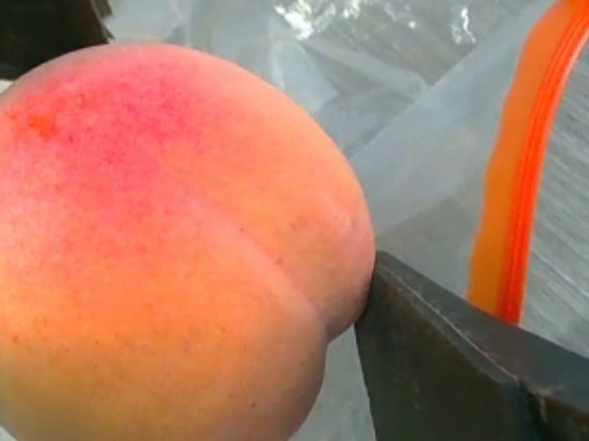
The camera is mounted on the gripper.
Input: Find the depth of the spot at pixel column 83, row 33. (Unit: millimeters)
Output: 132 mm.
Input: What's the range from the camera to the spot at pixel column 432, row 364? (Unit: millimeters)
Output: 113 mm.
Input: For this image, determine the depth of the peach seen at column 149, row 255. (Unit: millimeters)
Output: 102 mm.
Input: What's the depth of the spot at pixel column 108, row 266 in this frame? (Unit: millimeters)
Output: 101 mm.
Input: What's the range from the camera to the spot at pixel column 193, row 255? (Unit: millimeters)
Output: 104 mm.
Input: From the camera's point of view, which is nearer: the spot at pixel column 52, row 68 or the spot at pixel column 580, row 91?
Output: The spot at pixel column 52, row 68.
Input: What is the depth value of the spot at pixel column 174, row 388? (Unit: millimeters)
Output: 105 mm.
